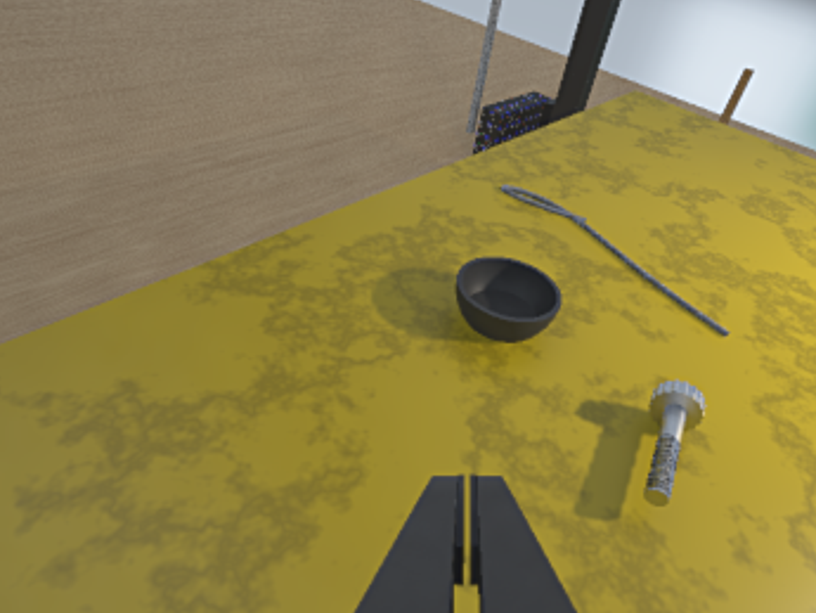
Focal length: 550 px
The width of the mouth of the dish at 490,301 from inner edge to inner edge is 82 mm.
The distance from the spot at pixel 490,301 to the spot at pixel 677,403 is 177 mm.
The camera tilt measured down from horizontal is 38 degrees.
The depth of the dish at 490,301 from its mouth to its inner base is 28 mm.
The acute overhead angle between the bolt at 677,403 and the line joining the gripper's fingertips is 65 degrees.
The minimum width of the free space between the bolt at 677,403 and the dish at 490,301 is 95 mm.
